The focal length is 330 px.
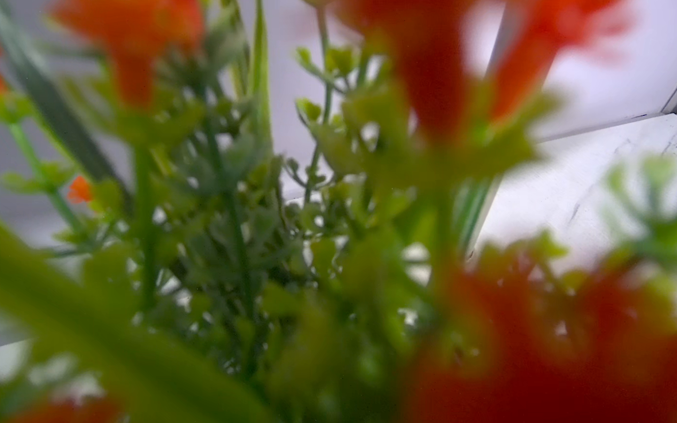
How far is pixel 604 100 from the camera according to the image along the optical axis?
468 mm

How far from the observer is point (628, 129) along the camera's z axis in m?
0.467

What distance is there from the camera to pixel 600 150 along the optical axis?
434 millimetres

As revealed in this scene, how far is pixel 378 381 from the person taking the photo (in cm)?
6.2

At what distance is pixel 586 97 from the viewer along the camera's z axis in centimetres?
45.2

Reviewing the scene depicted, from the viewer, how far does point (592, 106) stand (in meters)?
0.467

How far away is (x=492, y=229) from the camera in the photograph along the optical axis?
0.334 m
